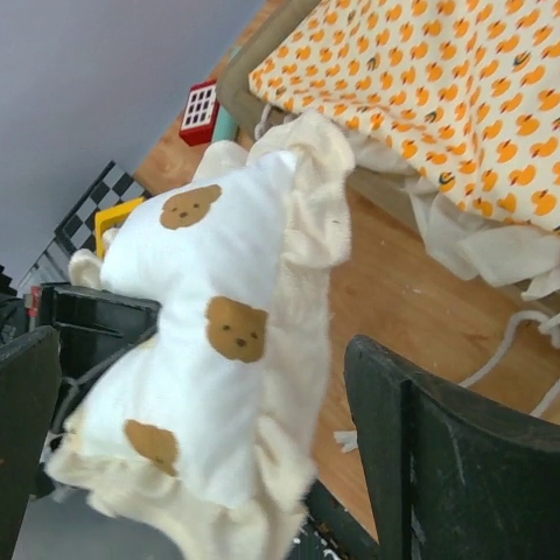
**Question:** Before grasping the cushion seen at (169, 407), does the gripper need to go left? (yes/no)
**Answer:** Yes.

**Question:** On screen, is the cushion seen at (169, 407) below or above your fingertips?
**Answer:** Below.

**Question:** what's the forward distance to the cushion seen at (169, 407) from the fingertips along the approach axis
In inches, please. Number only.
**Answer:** 1.1

